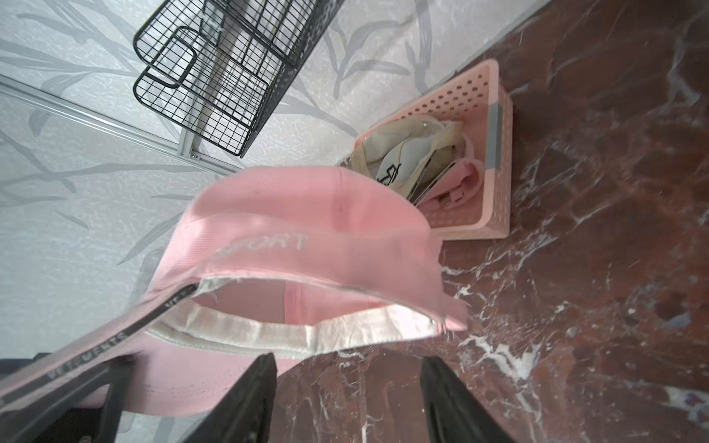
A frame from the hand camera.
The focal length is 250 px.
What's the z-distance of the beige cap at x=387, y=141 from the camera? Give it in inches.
18.2 in
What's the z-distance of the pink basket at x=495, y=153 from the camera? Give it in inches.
11.1 in
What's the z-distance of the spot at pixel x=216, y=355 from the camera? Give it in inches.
7.8 in
